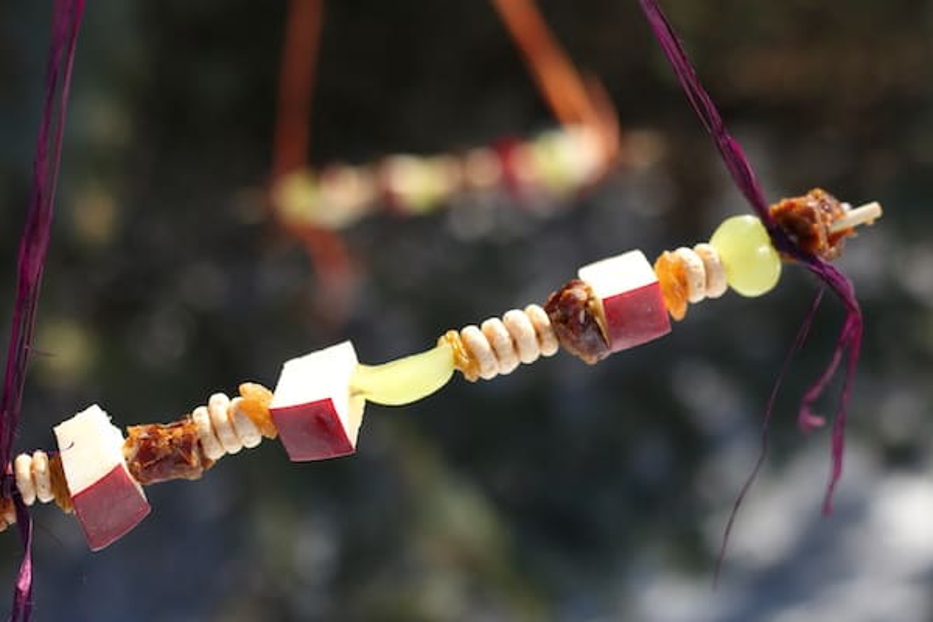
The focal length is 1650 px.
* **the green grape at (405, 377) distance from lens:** 333 mm.
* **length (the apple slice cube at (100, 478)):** 26 mm.
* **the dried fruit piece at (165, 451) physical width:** 11 mm.
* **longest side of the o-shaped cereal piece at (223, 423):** 12 mm.
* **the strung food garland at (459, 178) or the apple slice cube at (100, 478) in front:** The apple slice cube.
